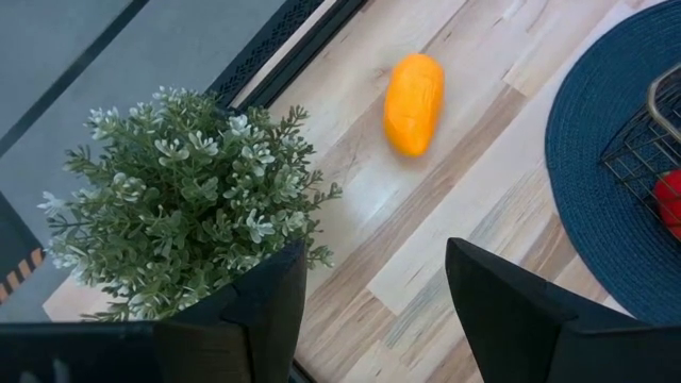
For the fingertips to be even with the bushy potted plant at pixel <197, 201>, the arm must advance 9 cm.
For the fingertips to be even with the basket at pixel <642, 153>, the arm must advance 24 cm.
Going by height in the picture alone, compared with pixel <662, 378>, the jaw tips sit higher.
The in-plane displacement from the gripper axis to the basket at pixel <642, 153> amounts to 29 cm to the right and 2 cm down.
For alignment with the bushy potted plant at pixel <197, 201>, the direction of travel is left.
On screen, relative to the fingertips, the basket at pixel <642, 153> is higher.
